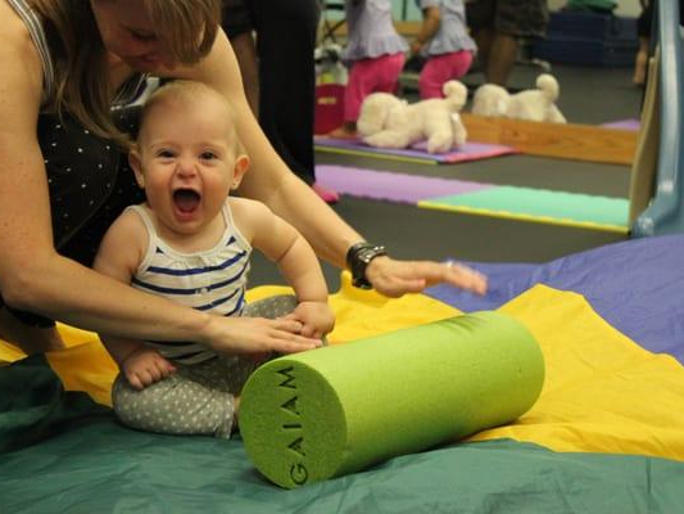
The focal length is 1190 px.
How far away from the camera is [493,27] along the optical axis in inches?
186

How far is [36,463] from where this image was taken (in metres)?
1.41

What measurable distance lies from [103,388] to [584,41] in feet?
12.5

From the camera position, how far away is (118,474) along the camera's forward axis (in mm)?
1344

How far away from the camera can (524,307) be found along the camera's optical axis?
2.08 m

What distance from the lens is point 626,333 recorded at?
192cm

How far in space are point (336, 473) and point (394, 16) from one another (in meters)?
3.90

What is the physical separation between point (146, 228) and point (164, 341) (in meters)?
0.16

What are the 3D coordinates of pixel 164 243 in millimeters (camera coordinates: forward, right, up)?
(1531, -228, 17)

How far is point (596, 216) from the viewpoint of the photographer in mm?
3560

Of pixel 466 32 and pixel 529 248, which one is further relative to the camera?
pixel 466 32

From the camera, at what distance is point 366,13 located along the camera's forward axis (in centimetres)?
485

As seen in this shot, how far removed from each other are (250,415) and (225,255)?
0.29m

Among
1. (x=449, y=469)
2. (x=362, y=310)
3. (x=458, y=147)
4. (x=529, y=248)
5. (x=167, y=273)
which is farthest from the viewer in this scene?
(x=458, y=147)

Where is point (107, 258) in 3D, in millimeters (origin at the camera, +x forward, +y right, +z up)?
(1512, -298, -2)

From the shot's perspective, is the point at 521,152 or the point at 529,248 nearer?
the point at 529,248

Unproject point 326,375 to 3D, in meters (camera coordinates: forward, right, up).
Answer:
(1.26, -0.02, -0.13)

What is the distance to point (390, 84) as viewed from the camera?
4979mm

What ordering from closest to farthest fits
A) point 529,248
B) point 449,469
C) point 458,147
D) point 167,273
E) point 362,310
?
point 449,469
point 167,273
point 362,310
point 529,248
point 458,147

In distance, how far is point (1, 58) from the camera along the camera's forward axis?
1354mm

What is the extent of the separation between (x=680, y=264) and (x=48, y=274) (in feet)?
4.05

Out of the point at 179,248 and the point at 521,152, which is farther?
the point at 521,152

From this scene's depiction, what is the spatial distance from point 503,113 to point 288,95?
173cm
